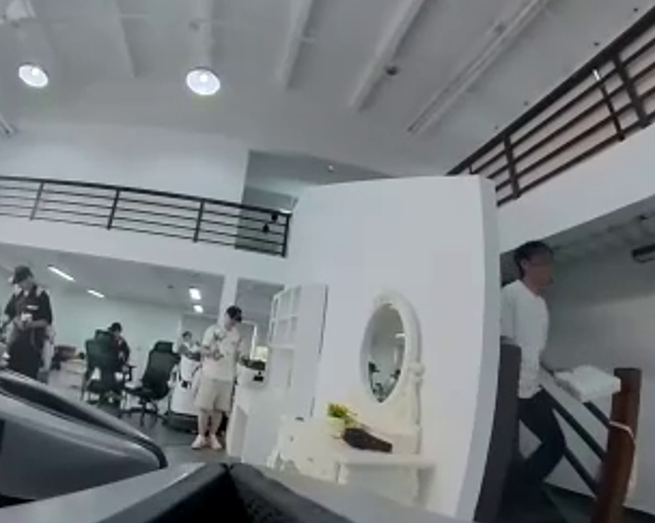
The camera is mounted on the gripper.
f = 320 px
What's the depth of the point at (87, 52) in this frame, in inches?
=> 177.5 inches
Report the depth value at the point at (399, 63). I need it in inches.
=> 217.9 inches
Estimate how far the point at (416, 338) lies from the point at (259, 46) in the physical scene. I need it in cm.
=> 557.7 centimeters
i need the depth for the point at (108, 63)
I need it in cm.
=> 485.3 centimeters
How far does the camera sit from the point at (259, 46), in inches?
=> 203.9 inches
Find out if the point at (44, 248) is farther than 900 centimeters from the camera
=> no
